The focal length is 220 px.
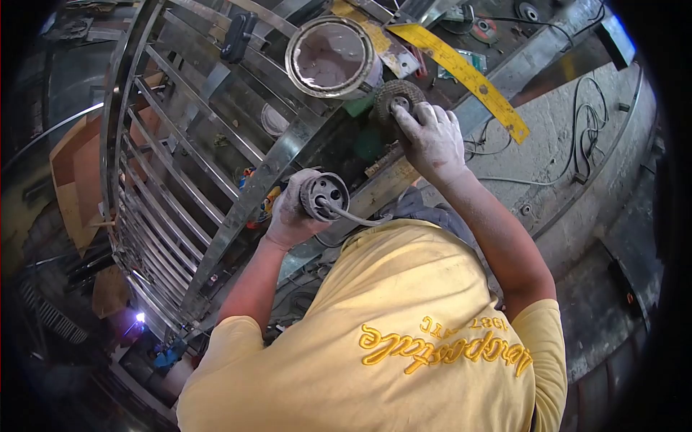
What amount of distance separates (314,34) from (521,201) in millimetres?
1385

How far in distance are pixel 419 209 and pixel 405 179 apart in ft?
0.395

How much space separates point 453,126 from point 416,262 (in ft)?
0.664

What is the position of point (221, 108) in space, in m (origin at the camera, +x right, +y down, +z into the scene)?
(-0.720, -0.640, 1.203)

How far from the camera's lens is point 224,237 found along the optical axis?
567 mm

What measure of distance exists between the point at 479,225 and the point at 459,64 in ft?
0.834

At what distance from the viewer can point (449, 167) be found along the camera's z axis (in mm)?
280

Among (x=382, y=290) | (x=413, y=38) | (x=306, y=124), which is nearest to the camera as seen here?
(x=382, y=290)

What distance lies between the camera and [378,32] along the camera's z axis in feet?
0.891

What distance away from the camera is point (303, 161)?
527 millimetres

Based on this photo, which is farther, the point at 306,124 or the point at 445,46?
the point at 306,124

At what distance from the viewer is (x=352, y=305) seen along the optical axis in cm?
22.2

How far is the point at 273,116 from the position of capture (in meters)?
0.489

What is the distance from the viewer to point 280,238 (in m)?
0.350

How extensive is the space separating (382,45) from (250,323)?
468mm

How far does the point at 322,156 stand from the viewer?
504 mm

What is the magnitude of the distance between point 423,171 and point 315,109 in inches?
7.74

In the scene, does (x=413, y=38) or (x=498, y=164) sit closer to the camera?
(x=413, y=38)

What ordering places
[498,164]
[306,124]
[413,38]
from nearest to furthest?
[413,38]
[306,124]
[498,164]

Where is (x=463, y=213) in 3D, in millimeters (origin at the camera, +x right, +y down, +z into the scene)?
(189, 9, 283)

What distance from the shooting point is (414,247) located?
285 mm

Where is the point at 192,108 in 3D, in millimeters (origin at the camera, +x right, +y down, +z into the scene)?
(-403, -284, 496)
